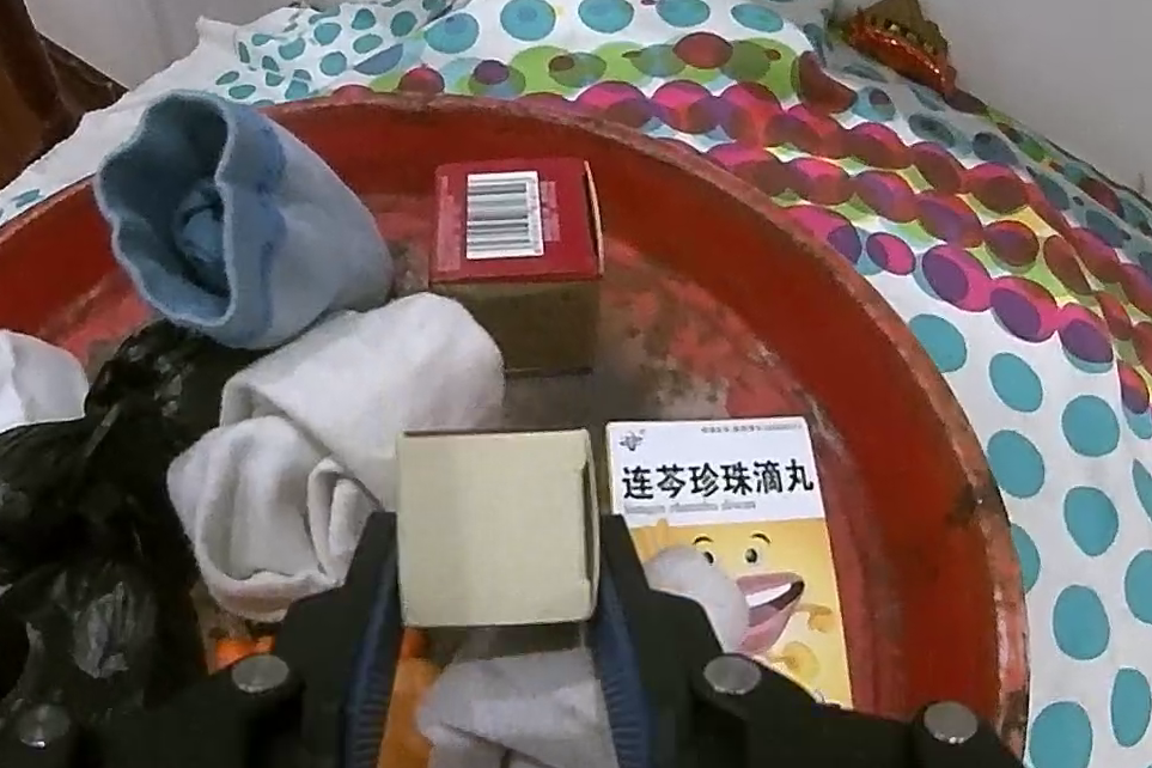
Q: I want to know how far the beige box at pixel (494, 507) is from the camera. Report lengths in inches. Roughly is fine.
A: 4 inches
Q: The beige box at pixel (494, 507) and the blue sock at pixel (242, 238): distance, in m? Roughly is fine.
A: 0.08 meters
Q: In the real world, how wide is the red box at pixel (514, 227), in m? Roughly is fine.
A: 0.04 meters
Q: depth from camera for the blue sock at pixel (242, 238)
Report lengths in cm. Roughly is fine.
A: 15 centimeters
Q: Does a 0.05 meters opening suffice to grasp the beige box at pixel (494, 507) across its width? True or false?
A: true
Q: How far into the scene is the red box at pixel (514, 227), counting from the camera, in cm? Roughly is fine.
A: 19 centimeters
